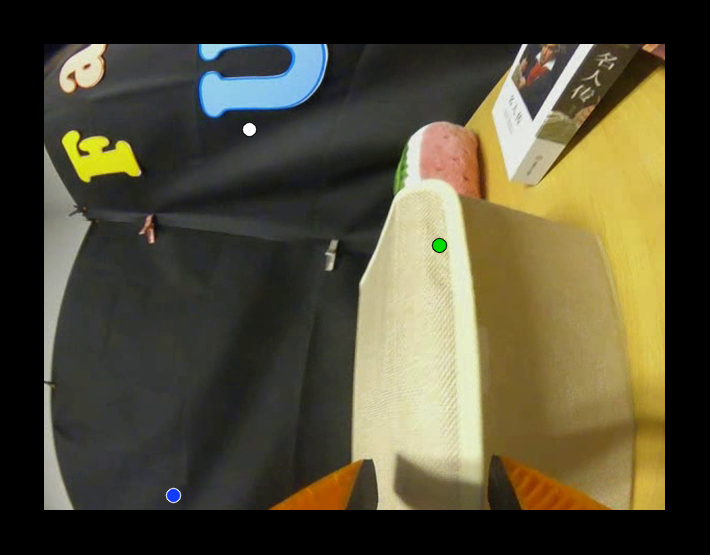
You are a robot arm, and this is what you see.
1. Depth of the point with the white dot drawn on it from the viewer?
83.9 cm.
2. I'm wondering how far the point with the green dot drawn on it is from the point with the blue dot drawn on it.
126.0 cm.
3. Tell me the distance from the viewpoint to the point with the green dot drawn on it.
18.7 cm.
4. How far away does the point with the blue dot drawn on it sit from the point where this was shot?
81.1 cm.
